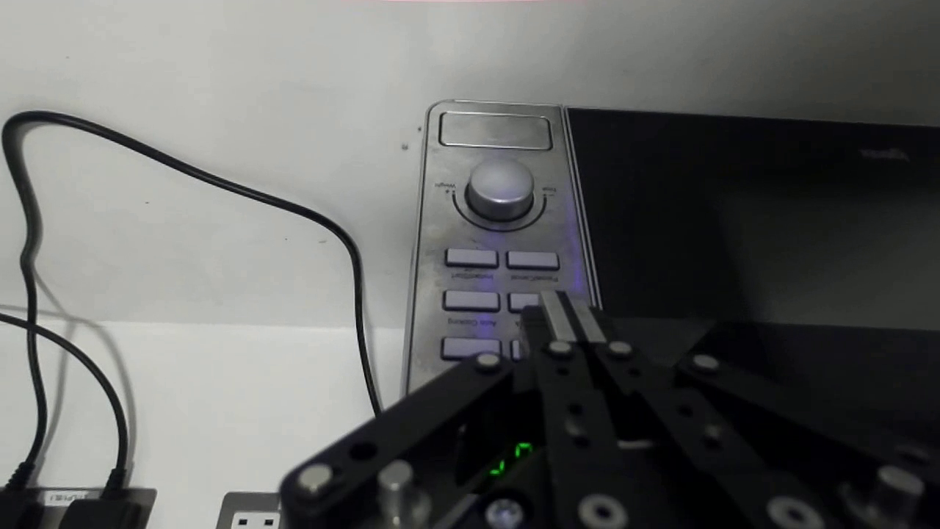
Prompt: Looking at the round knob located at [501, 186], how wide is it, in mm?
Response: 31

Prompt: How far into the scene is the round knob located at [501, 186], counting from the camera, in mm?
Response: 232

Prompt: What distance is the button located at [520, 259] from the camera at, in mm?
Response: 220

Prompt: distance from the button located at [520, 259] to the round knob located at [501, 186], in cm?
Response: 3.7

